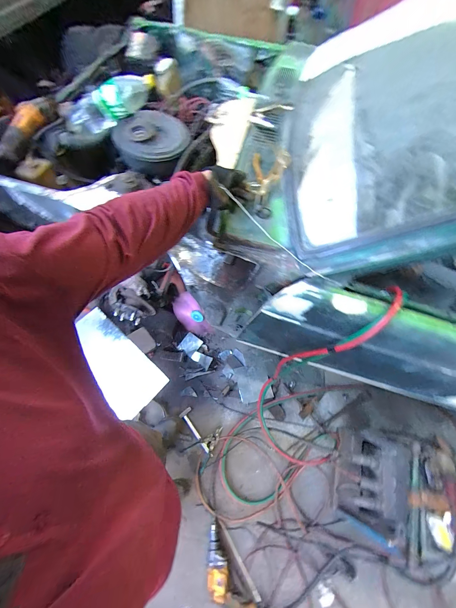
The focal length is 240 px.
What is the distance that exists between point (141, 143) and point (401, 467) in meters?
1.552

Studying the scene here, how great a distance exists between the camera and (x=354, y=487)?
1.046 m

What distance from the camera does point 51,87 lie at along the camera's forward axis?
0.898 m

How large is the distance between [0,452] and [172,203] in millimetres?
413

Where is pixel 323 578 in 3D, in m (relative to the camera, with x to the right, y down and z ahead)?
(0.465, 1.332, 1.171)

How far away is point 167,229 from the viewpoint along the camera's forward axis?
0.454m

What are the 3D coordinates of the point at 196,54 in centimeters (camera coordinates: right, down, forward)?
(-15.7, -124.8, 120.5)

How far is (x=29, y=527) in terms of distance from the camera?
7.00 inches

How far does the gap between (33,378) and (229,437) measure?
4.386ft

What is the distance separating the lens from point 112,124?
2.672 feet

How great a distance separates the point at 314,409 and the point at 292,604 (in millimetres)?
864

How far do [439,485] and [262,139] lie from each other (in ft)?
3.998

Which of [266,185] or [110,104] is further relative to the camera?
[110,104]

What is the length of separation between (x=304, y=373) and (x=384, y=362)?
805 mm

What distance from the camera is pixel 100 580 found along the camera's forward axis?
0.733 feet

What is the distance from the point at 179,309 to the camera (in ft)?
4.778

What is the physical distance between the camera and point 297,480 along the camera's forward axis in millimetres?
1336

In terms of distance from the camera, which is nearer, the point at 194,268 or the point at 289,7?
the point at 194,268

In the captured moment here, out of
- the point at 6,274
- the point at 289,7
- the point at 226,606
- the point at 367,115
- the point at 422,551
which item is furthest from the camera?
the point at 289,7

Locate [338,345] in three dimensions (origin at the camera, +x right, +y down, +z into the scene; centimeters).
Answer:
(30.2, 11.5, 65.8)

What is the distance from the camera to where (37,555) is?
0.584ft

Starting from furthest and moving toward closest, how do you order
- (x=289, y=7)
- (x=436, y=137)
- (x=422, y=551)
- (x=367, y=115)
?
(x=289, y=7), (x=422, y=551), (x=367, y=115), (x=436, y=137)

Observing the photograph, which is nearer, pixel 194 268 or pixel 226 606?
pixel 194 268
